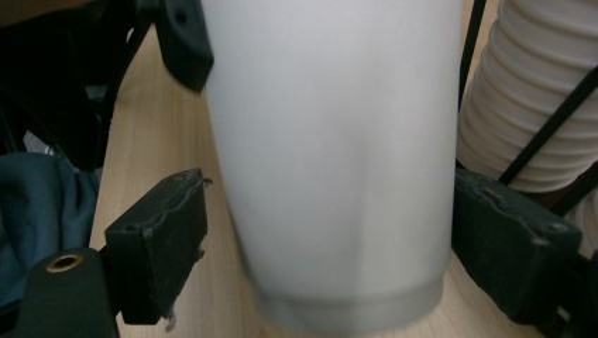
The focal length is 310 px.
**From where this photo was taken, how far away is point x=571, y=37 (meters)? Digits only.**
0.13

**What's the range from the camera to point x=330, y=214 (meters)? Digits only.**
0.07

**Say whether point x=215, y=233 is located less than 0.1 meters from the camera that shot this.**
no

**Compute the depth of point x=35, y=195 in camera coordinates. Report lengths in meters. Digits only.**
0.25

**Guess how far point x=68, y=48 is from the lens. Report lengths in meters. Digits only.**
0.32

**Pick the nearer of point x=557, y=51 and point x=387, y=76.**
point x=387, y=76

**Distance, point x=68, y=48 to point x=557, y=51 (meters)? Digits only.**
0.41

